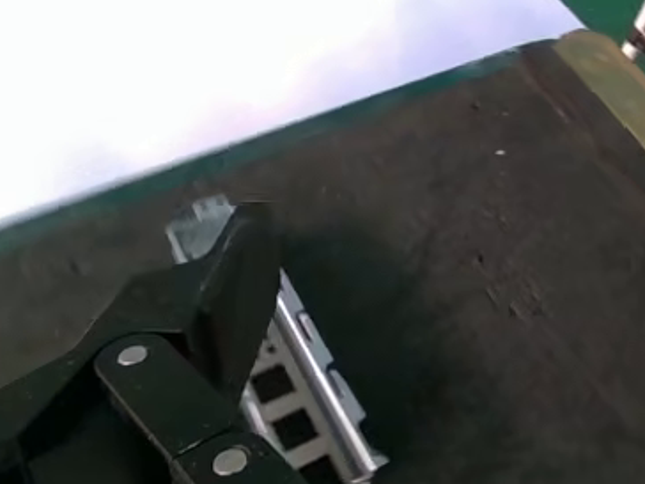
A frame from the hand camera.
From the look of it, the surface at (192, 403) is 10.3 cm from the camera.
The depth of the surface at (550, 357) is 33.9 cm.
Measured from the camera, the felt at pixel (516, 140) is 40.5 cm away.
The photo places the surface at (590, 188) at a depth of 39.1 cm.
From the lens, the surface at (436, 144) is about 40.0 cm away.
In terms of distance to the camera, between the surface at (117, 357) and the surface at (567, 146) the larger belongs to the surface at (567, 146).
